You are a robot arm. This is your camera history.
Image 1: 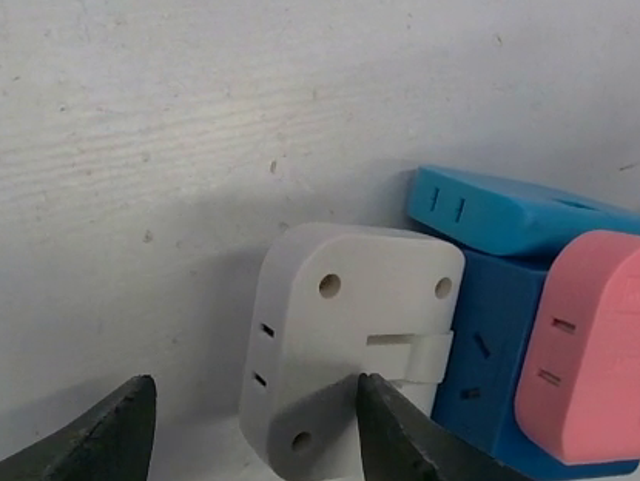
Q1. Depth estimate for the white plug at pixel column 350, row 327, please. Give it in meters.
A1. 0.147

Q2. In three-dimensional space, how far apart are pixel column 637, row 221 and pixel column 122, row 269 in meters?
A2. 0.144

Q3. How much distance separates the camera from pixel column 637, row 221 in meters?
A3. 0.171

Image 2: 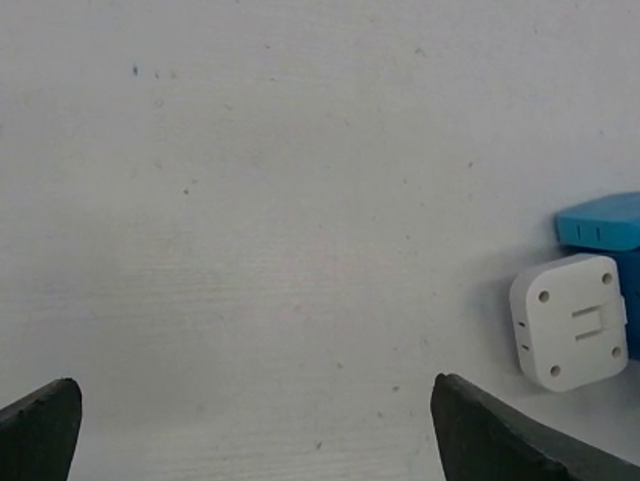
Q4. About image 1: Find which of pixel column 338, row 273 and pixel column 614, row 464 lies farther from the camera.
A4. pixel column 614, row 464

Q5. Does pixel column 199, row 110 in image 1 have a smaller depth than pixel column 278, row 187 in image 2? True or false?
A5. true

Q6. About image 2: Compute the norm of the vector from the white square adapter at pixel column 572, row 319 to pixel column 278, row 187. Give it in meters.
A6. 0.163

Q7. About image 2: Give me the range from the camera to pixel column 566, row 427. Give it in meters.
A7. 0.338

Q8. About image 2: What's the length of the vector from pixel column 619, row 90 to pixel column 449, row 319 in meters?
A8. 0.198

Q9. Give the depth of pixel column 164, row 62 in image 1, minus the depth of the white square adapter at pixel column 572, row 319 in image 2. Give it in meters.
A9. -0.134

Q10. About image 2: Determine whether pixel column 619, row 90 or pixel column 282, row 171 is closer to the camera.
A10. pixel column 282, row 171

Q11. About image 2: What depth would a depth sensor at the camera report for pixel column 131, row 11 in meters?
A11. 0.293

